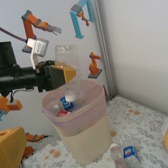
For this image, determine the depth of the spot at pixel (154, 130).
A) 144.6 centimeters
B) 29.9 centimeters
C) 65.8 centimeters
C
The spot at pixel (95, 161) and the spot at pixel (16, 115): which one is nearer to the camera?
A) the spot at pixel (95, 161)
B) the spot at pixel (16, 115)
A
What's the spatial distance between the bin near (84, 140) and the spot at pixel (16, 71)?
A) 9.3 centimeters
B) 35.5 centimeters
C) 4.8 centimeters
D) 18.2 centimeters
B
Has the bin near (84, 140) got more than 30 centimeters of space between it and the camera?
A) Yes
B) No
A
